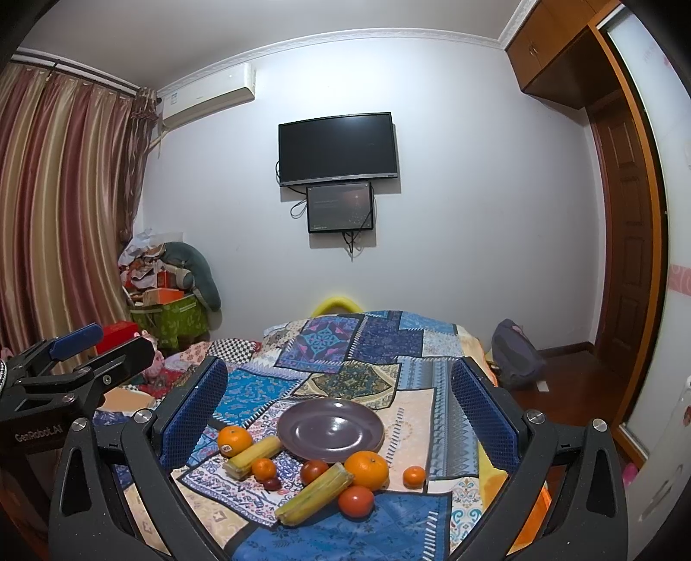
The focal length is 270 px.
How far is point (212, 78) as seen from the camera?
139.1cm

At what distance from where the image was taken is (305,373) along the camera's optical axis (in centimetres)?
71.7

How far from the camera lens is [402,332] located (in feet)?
2.738

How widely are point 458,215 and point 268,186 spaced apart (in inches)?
48.69

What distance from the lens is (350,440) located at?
1.380 feet

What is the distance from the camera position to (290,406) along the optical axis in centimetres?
52.4

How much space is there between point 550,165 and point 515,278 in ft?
2.922

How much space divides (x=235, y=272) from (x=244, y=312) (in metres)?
0.288

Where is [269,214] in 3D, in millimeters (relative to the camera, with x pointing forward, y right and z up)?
(1682, -452, 473)

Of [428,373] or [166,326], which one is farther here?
[166,326]

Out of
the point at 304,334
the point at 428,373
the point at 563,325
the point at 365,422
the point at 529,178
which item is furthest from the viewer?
the point at 563,325

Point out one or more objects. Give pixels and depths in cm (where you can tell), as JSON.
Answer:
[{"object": "dark bag", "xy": [516, 354], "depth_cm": 133.8}, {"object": "empty purple plate", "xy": [330, 428], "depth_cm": 45.4}, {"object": "wooden door", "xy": [626, 225]}]

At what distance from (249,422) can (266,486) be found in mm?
191

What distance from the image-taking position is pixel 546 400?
1.103 metres

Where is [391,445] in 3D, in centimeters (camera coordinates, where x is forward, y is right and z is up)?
(40.3, 9.3, -28.0)

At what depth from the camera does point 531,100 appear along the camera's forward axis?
1.216 meters

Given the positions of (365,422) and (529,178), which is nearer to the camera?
(365,422)

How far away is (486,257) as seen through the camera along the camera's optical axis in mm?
1516
